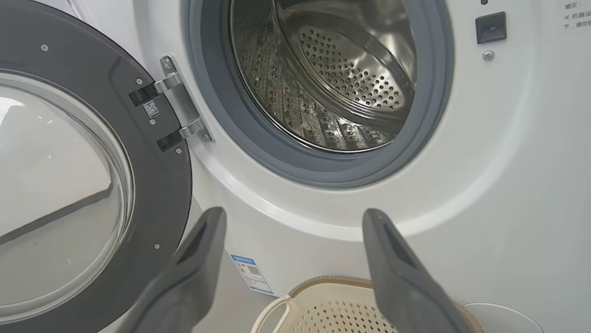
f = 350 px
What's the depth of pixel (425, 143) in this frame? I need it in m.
0.368 meters
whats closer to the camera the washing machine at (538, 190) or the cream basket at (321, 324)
the washing machine
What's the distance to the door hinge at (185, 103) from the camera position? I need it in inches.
19.3 inches
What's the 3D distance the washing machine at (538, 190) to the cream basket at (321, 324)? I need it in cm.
37.9 centimeters
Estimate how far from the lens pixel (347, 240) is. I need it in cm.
48.7 centimeters
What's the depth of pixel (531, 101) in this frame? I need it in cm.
28.1 centimeters
